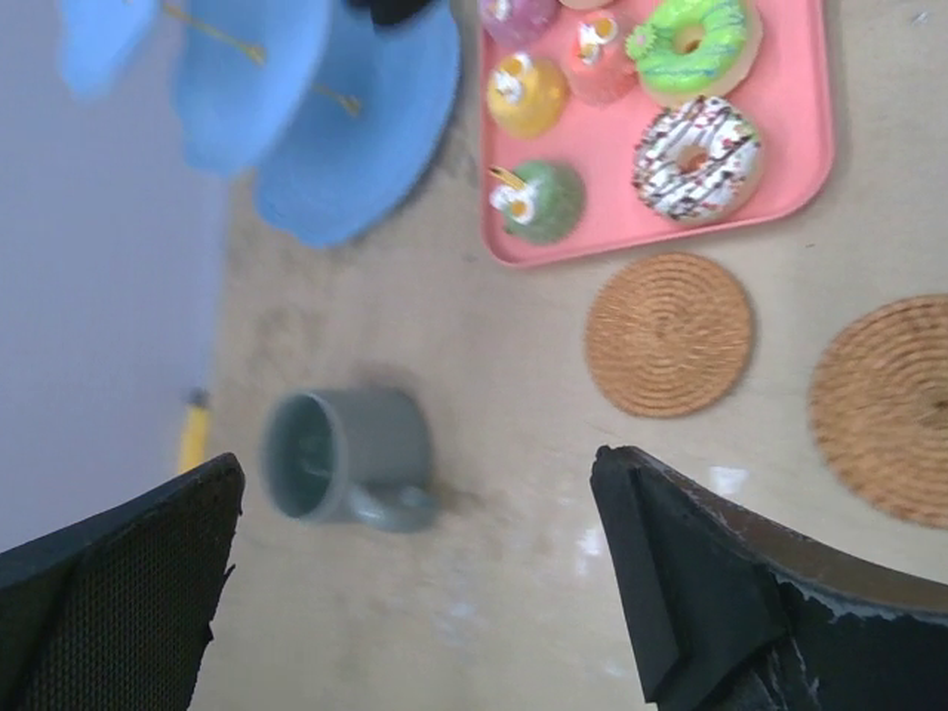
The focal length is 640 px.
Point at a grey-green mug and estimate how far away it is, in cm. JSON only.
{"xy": [345, 443], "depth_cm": 41.2}
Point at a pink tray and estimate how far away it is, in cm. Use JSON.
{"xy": [782, 95], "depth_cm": 34.7}
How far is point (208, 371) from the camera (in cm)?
66.5
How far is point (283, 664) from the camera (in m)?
0.55
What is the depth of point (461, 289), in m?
0.47
